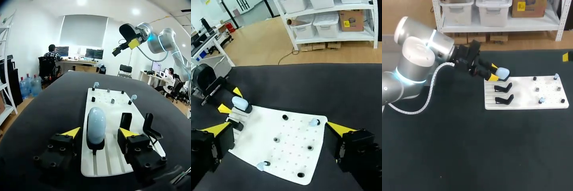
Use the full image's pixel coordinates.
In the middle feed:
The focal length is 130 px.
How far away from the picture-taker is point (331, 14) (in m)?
1.30

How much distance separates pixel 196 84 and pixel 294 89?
294 mm

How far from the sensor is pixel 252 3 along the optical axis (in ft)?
9.72

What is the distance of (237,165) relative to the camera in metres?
0.28

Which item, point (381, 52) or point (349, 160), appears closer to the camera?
point (349, 160)

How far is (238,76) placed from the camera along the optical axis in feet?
1.70

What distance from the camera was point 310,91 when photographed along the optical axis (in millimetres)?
340

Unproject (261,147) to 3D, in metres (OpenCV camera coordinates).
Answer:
(-0.058, 0.128, 0.283)

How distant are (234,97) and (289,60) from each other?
1471 millimetres

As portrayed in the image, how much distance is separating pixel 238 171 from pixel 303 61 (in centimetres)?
150.9

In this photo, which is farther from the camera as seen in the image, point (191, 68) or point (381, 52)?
point (381, 52)

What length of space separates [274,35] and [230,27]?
2.48 metres

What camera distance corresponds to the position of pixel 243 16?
347.1 cm

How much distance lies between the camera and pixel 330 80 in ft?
1.10

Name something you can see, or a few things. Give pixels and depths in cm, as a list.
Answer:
- board [284, 144]: 27.0 cm

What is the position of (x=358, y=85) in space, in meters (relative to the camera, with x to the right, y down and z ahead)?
(0.187, -0.022, 0.291)

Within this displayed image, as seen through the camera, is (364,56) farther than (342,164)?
Yes

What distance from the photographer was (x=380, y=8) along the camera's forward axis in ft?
2.93
